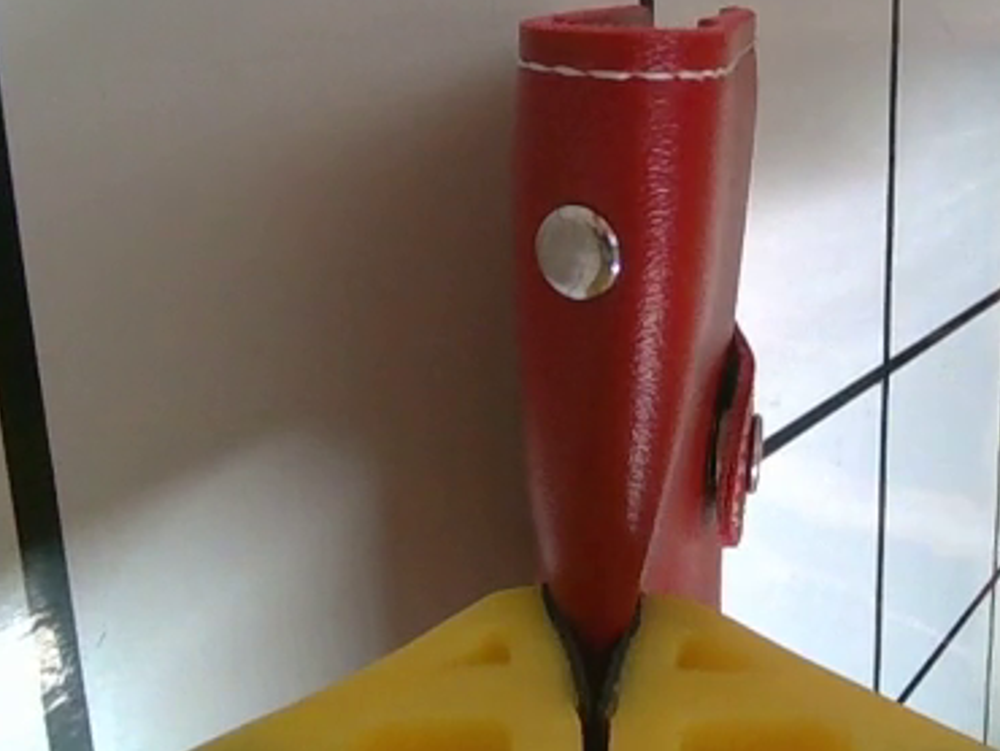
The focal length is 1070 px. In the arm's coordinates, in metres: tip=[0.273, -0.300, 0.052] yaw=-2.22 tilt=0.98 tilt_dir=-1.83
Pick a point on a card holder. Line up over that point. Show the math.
Card holder: at (628, 341)
Spot straight below the gripper: (281, 541)
Gap right in the image ≈ -0.007 m (as if seen from straight overhead; perspective puts the point's pixel right of the landing spot)
Gap up in the image ≈ 0.030 m
Image right, in the arm's axes = (cos(yaw), sin(yaw)) = (cos(-2.22), sin(-2.22)) = (-0.605, -0.797)
Image up, in the arm's axes = (-sin(yaw), cos(yaw)) = (0.797, -0.605)
Move = gap right × image right + gap up × image up = -0.007 × (-0.605, -0.797) + 0.030 × (0.797, -0.605) = (0.028, -0.013) m
New position = tip + move = (0.273, -0.300) + (0.028, -0.013) = (0.301, -0.313) m
Distance to move = √(0.028² + (-0.013)²) = 0.031 m
Lined up already (within 0.02 m)? 0.031 ≥ 0.02, so no
